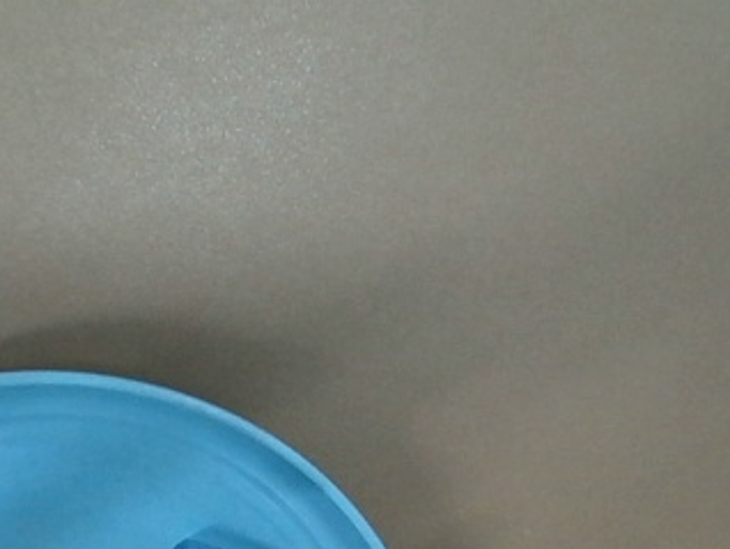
- Tell me the distance from the camera to pixel (118, 237). Tell me briefly.
- Looks like 9 inches.
- Say how far pixel (552, 343) is from pixel (297, 299). Tell me briefly.
- I get 3 inches.
- what depth is pixel (552, 343) at
Tell me briefly.
- Estimated at 10 inches.
- What distance is there between pixel (377, 35) and pixel (519, 237)? Tell me briefly.
- approx 3 inches
- Where along the depth axis is pixel (519, 237), counting from the camera? Tell me briefly.
- Maybe 10 inches.
- Estimate how far from the lens pixel (490, 366) is. Tell me briefly.
- That's 10 inches.
